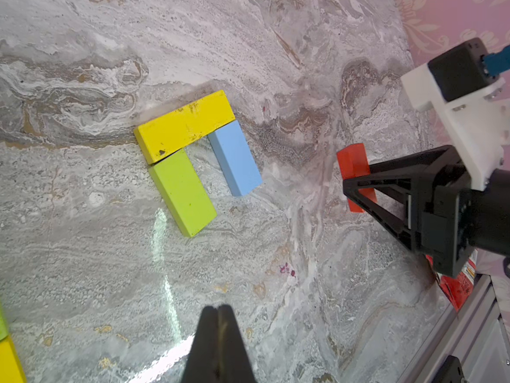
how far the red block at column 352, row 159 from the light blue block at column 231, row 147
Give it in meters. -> 0.125
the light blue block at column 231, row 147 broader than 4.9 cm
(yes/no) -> No
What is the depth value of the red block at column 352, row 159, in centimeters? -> 28.9
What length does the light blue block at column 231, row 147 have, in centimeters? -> 6.0
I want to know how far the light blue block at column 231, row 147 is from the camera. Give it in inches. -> 10.3
